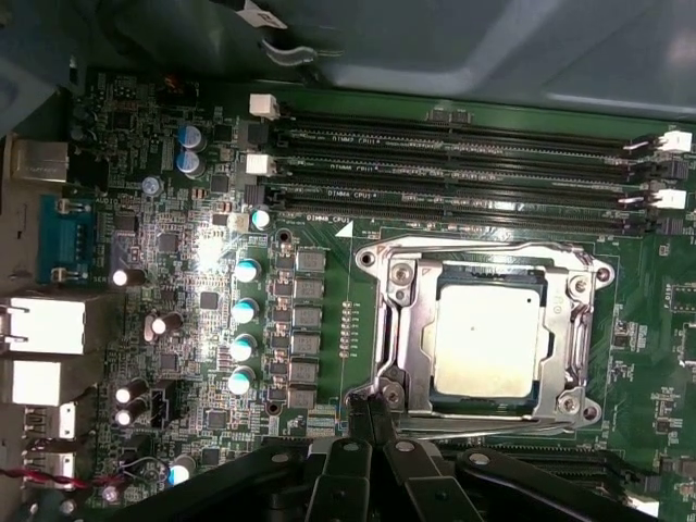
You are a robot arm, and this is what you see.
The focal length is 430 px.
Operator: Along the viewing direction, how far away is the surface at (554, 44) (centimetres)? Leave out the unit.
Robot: 12.2
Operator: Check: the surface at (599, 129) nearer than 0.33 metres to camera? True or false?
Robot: true
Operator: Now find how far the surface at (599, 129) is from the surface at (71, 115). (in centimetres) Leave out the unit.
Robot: 20.1
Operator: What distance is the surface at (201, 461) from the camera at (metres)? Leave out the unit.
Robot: 0.168
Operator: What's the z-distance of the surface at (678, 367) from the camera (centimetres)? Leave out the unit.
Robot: 17.7
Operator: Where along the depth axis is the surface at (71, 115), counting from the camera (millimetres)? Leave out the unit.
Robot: 157
